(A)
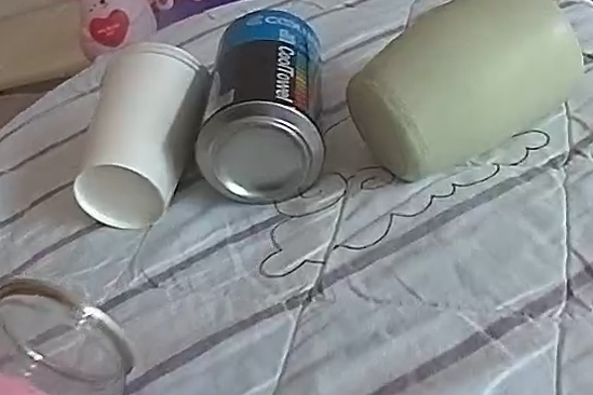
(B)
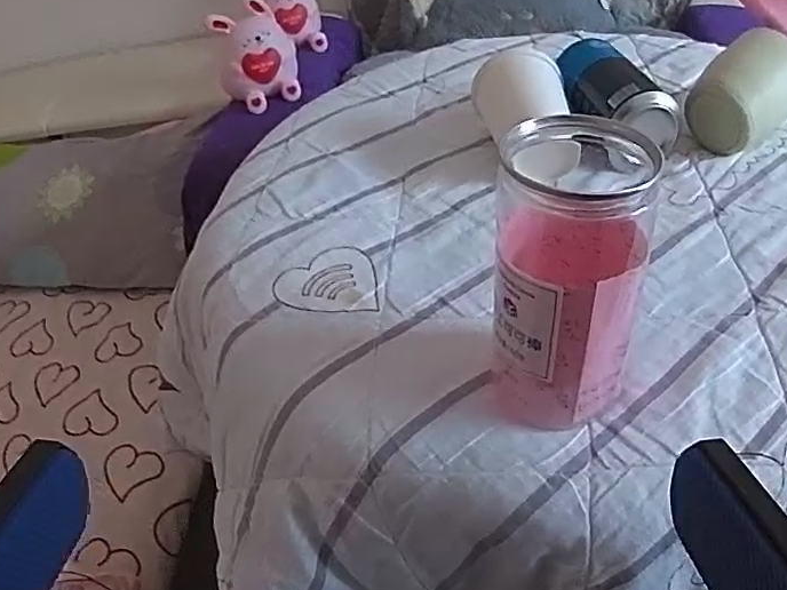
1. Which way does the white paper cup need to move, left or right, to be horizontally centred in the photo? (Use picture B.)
left
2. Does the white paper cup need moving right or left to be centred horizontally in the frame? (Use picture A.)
right
